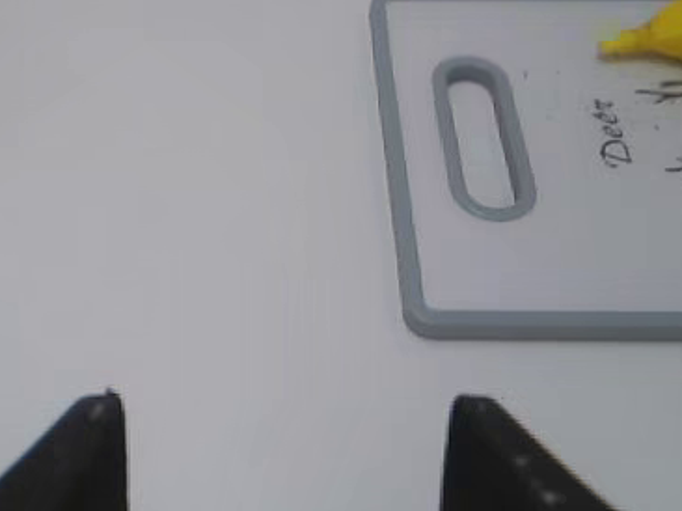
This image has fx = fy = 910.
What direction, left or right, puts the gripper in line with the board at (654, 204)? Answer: right
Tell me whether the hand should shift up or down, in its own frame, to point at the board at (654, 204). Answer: down
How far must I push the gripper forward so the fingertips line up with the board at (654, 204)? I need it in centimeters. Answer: 30.6 cm
